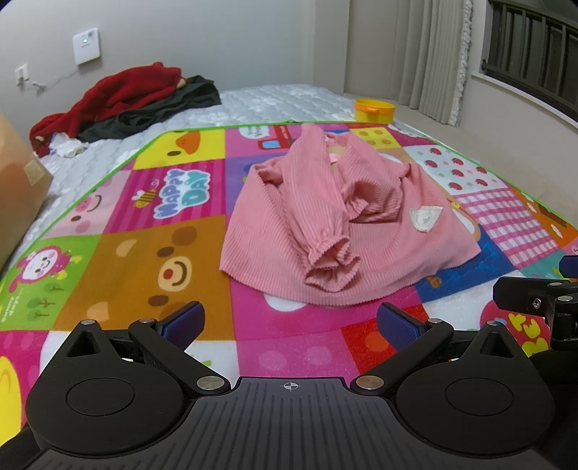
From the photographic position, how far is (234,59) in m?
1.20

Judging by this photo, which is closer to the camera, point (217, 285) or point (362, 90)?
point (217, 285)

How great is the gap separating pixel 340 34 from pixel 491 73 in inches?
39.16

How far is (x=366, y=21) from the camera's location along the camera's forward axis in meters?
1.30

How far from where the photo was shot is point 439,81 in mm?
1390

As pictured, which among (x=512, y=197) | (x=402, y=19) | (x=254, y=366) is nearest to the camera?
(x=254, y=366)

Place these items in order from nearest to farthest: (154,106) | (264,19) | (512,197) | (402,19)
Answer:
(512,197) → (154,106) → (264,19) → (402,19)

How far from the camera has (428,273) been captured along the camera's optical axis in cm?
31.1

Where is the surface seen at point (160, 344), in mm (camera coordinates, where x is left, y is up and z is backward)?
(42, -33, -78)

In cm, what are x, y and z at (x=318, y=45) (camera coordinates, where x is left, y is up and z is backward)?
(-17.7, 114.5, -129.2)

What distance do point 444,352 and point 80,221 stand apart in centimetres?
54.2

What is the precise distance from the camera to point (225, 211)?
0.41m

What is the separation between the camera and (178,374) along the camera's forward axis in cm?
6.5

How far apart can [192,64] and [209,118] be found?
0.62 m

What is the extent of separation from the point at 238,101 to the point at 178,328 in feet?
3.64

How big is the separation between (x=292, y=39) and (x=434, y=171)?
1.24 m

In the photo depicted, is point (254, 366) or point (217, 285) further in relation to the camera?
point (217, 285)

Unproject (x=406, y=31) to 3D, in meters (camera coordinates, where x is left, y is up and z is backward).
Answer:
(-0.828, 1.469, -1.355)

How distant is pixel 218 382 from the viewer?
0.06 m

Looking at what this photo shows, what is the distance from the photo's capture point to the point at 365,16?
1.27 m

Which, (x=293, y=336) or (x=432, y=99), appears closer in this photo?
(x=293, y=336)

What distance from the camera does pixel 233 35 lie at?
1111 millimetres

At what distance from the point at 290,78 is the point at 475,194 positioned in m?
1.30
